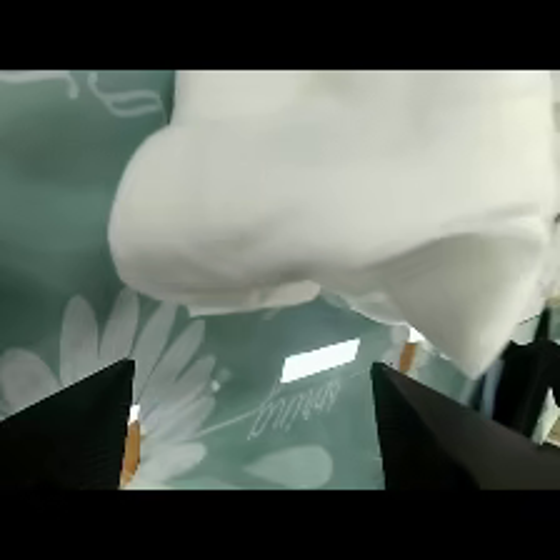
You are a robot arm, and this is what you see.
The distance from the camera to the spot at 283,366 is 29.4 centimetres.
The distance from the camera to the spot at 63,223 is 16.4 centimetres.
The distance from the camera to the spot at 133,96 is 17.3 centimetres.
